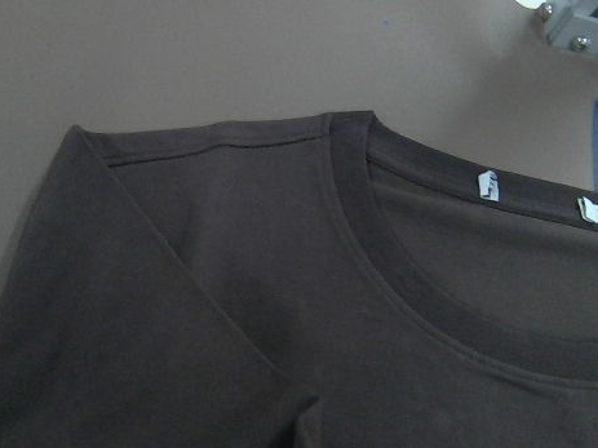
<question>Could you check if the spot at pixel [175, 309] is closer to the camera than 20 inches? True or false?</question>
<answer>True.</answer>
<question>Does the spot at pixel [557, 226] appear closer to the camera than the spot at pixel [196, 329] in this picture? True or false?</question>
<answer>False.</answer>
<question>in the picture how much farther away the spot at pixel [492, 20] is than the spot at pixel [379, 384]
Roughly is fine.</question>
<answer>Around 4 inches.</answer>
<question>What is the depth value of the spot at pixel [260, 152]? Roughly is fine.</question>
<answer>Around 11 inches.</answer>
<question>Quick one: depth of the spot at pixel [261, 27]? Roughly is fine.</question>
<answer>Around 12 inches.</answer>
